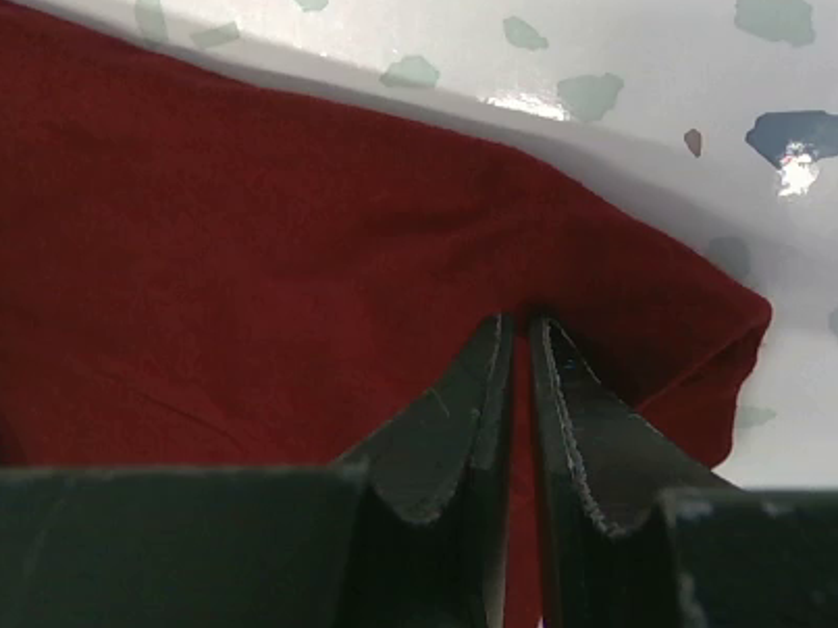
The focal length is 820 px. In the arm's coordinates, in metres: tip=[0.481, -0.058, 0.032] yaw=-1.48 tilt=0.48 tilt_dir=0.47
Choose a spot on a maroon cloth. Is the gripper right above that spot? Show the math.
Maroon cloth: at (156, 260)
Going straight down, the gripper lands at: (528, 304)
Error right in the image ≈ -0.086 m
Error up in the image ≈ -0.002 m
Image right, in the arm's axes = (cos(yaw), sin(yaw)) = (cos(-1.48), sin(-1.48)) = (0.091, -0.996)
Image up, in the arm's axes = (-sin(yaw), cos(yaw)) = (0.996, 0.091)
Move = error right * image right + error up * image up = -0.086 * (0.091, -0.996) + (-0.002) * (0.996, 0.091) = (-0.010, 0.085) m
Goal = tip + move = (0.481, -0.058) + (-0.010, 0.085) = (0.471, 0.027) m
Distance to move = sqrt((-0.010)^2 + 0.085^2) = 0.086 m
Lined up (within 0.02 m)? 0.086 >= 0.02, so no
